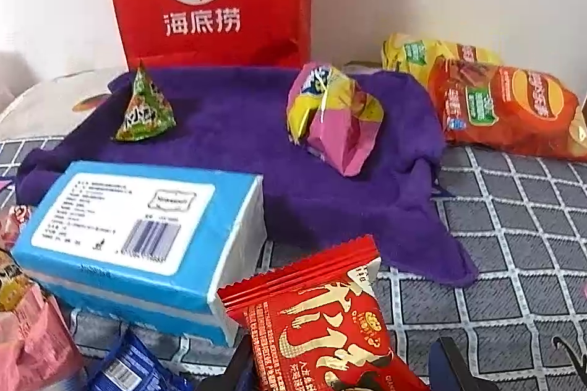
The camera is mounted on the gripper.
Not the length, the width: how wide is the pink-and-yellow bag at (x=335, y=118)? 9 cm.
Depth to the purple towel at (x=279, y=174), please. 31 cm.
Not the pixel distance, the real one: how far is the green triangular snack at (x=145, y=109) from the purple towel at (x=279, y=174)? 16 cm.
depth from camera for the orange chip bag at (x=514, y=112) 34 cm.
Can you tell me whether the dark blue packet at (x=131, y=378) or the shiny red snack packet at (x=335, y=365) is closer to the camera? The shiny red snack packet.
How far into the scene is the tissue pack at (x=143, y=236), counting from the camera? 18 cm.
